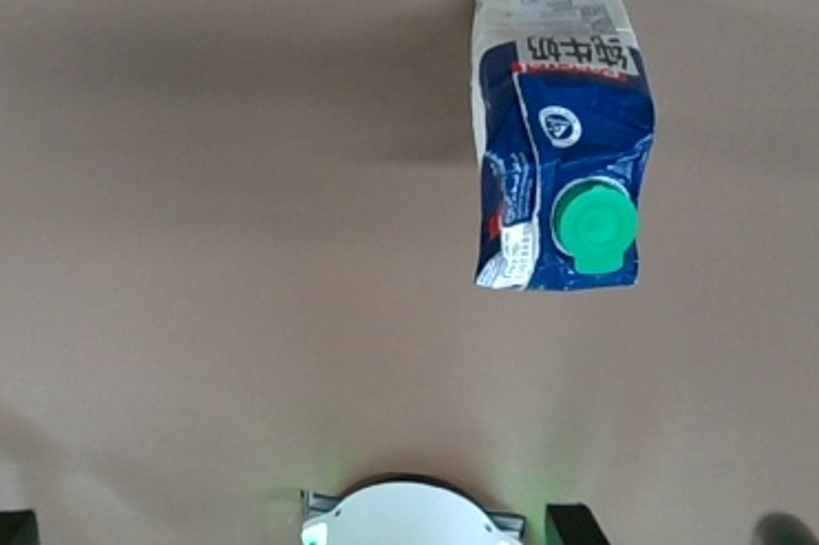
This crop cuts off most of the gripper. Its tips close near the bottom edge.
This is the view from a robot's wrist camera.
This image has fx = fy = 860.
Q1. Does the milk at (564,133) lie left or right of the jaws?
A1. right

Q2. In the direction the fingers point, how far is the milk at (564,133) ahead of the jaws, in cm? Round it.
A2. 17

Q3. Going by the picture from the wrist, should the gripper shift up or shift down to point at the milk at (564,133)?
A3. up

